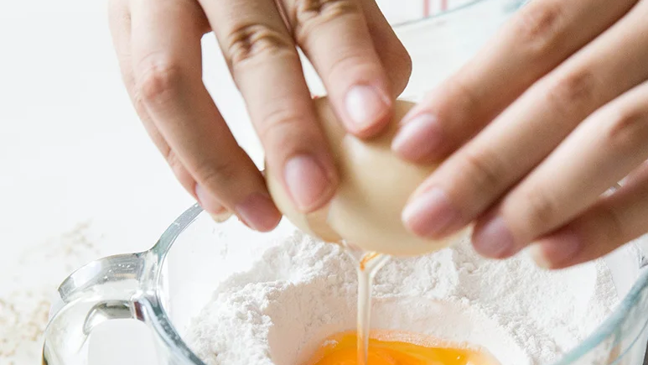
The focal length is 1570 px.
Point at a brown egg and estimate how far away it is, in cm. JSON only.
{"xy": [364, 191], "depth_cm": 41.1}
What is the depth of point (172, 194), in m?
0.662
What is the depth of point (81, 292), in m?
0.450
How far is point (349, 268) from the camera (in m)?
0.510
